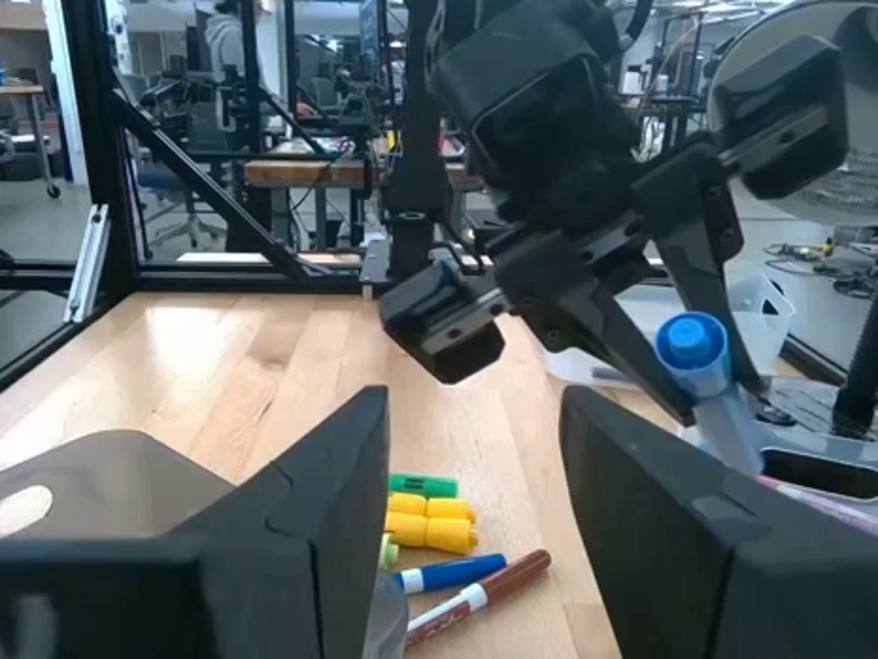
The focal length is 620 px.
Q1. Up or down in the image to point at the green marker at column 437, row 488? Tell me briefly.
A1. Head down to aim at the green marker at column 437, row 488.

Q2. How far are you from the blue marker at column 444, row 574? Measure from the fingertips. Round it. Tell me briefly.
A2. About 24 cm.

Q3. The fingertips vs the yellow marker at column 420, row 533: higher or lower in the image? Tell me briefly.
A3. The fingertips are higher in the image.

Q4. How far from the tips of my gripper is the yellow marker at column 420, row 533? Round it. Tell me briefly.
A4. That's about 26 cm.

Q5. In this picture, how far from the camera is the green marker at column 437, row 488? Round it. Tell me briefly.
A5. Somewhere near 38 cm.

